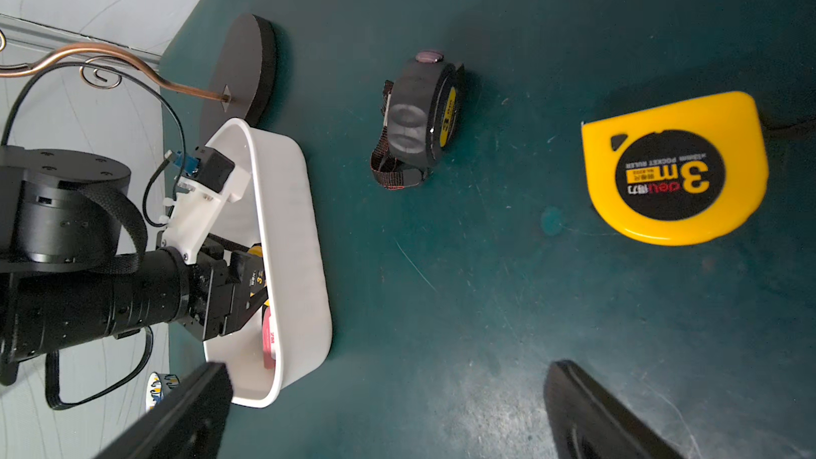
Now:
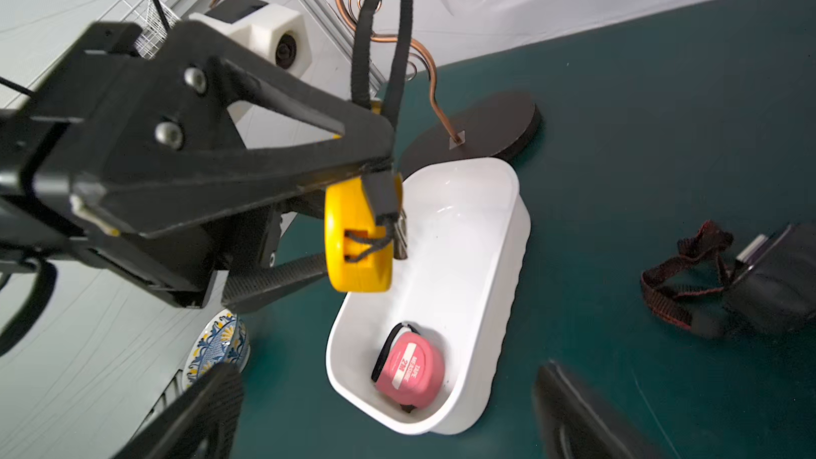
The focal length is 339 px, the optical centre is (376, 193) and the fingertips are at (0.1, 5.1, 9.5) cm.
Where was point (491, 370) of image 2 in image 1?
[323, 298]
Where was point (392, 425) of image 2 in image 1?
[257, 404]
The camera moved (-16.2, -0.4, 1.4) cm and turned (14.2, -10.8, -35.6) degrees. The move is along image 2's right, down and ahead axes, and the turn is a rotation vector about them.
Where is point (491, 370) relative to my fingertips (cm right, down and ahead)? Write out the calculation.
In image 1: (323, 298)
Lens distortion: small
With the camera's turn undone = (323, 298) rotated by (-14.2, 10.8, 35.6) degrees = (300, 353)
Shift in x = 300 - 491 = -191 px
Pixels from centre = 300 - 376 = -76 px
Depth = (focal length · move right - pixels from centre · move ahead) / shift = (339 · (-16.2) - (-76) · 1.4) / (-191) = (-5491.8 - (-106.4)) / (-191) = -5385.4 / (-191) = 28.2 cm
Right of the camera ≈ 9.5 cm
Down from the camera ≈ 13.7 cm
Offset = (right, down, depth) - fingertips = (9.5, 13.7, 28.2) - (0.1, 5.1, 9.5) = (9.4, 8.6, 18.7) cm
Would closing now pinch that exact spot? no
